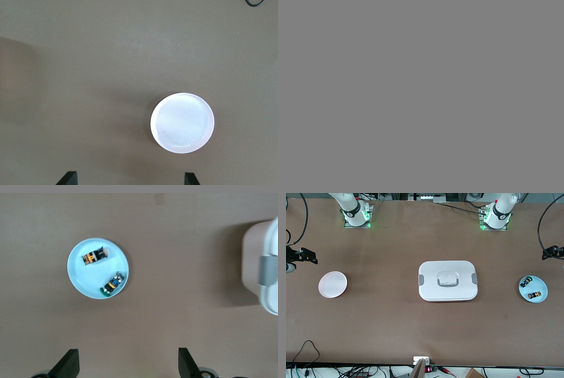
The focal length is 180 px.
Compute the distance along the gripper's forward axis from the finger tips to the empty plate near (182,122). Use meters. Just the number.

0.378

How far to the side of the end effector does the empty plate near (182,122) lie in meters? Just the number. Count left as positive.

-0.125

